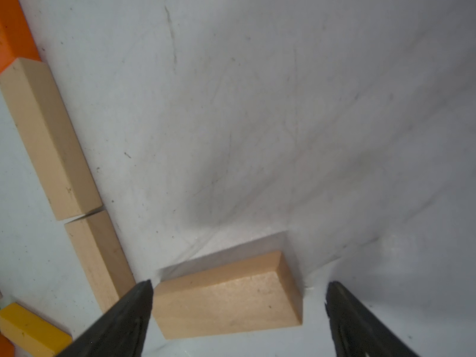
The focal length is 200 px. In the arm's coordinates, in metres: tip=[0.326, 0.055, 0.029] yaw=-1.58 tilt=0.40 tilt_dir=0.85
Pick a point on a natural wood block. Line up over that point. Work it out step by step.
Natural wood block: at (241, 296)
Spot straight below the gripper: (241, 290)
Error right in the picture ≈ 0.000 m
Error up in the picture ≈ -0.003 m
Picture right, in the arm's axes = (cos(yaw), sin(yaw)) = (cos(-1.58), sin(-1.58)) = (-0.009, -1.000)
Picture up, in the arm's axes = (-sin(yaw), cos(yaw)) = (1.000, -0.009)
Move = error right × picture right + error up × picture up = 0.000 × (-0.009, -1.000) + (-0.003) × (1.000, -0.009) = (-0.003, 0.000) m
Target = tip + move = (0.326, 0.055) + (-0.003, 0.000) = (0.323, 0.055) m
Length of the move = √((-0.003)² + 0.000²) = 0.003 m
Already lined up (within 0.02 m)? 0.003 < 0.02, so yes
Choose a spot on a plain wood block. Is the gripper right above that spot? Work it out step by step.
Plain wood block: at (27, 84)
Spot straight below the gripper: (241, 290)
Error right in the picture ≈ -0.124 m
Error up in the picture ≈ 0.094 m
Picture right, in the arm's axes = (cos(yaw), sin(yaw)) = (cos(-1.58), sin(-1.58)) = (-0.009, -1.000)
Picture up, in the arm's axes = (-sin(yaw), cos(yaw)) = (1.000, -0.009)
Move = error right × picture right + error up × picture up = -0.124 × (-0.009, -1.000) + 0.094 × (1.000, -0.009) = (0.095, 0.123) m
Target = tip + move = (0.326, 0.055) + (0.095, 0.123) = (0.421, 0.178) m
Length of the move = √(0.095² + 0.123²) = 0.155 m
Lined up (within 0.02 m)? 0.155 ≥ 0.02, so no
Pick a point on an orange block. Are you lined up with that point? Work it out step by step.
Orange block: at (7, 39)
Spot straight below the gripper: (241, 290)
Error right in the picture ≈ -0.133 m
Error up in the picture ≈ 0.116 m
Picture right, in the arm's axes = (cos(yaw), sin(yaw)) = (cos(-1.58), sin(-1.58)) = (-0.009, -1.000)
Picture up, in the arm's axes = (-sin(yaw), cos(yaw)) = (1.000, -0.009)
Move = error right × picture right + error up × picture up = -0.133 × (-0.009, -1.000) + 0.116 × (1.000, -0.009) = (0.117, 0.132) m
Target = tip + move = (0.326, 0.055) + (0.117, 0.132) = (0.443, 0.187) m
Length of the move = √(0.117² + 0.132²) = 0.176 m
Lined up (within 0.02 m)? 0.176 ≥ 0.02, so no
